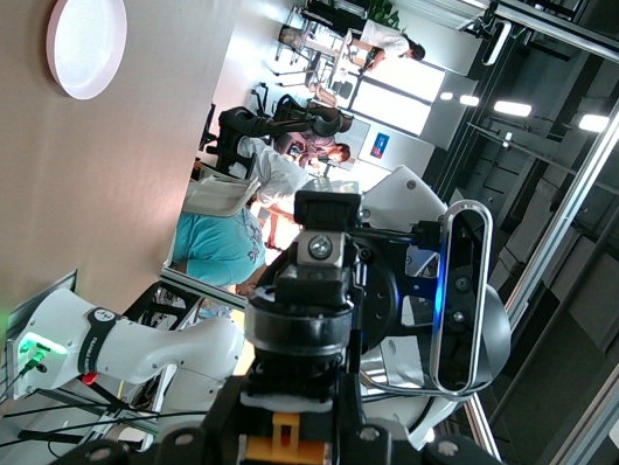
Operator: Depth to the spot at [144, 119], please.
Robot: 97.1 cm.
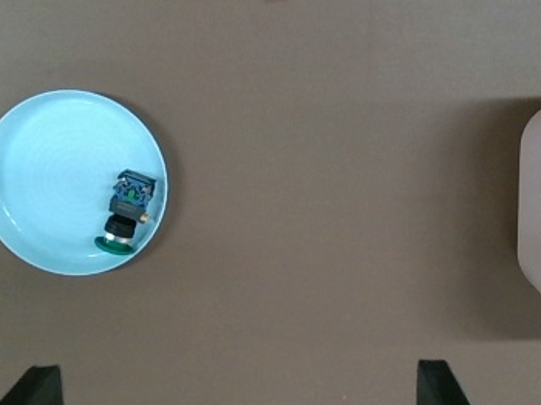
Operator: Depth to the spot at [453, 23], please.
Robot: 56.6 cm.
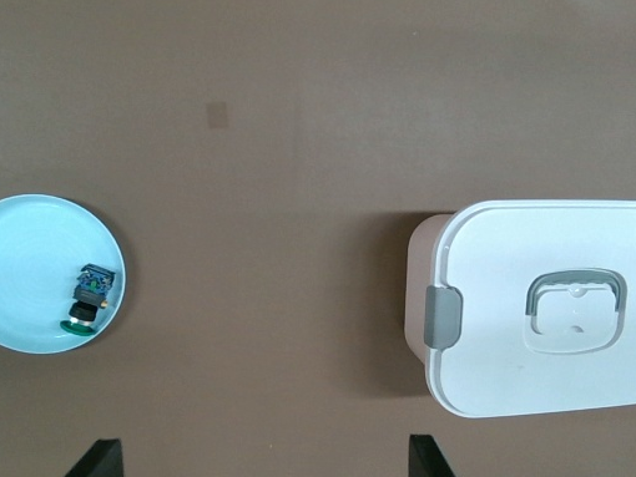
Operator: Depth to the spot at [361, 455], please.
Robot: 65.8 cm.
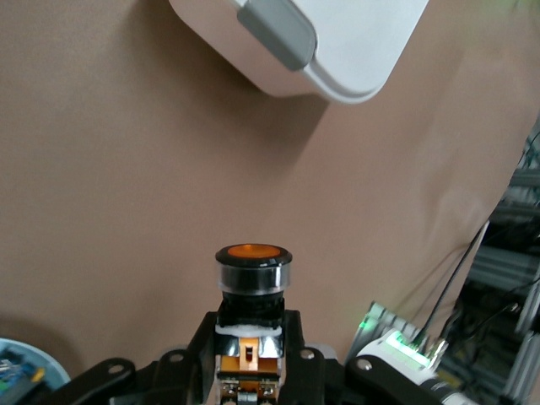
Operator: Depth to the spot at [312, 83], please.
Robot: 27.6 cm.
